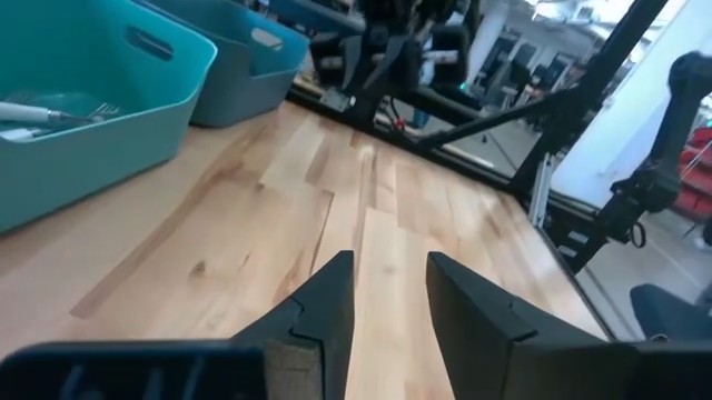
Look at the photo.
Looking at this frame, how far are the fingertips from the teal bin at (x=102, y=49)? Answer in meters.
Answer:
That's about 0.443 m.
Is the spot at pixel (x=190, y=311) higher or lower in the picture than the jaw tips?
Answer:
In the picture, the spot at pixel (x=190, y=311) appears lower than the jaw tips.
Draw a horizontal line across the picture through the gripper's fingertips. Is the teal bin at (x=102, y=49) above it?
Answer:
Yes.
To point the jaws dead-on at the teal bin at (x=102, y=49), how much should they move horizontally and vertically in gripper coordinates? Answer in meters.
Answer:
Shift 0.291 m to the left and 0.081 m up.
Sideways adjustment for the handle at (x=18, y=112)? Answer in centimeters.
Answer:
Looks like 31.1 cm to the left.
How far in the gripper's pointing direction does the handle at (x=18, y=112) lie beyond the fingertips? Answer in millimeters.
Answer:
224 mm in the pointing direction.
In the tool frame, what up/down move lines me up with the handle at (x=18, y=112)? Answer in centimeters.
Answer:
The TCP, moving up or down in the gripper frame to center on the handle at (x=18, y=112), needs to go 2.3 cm up.
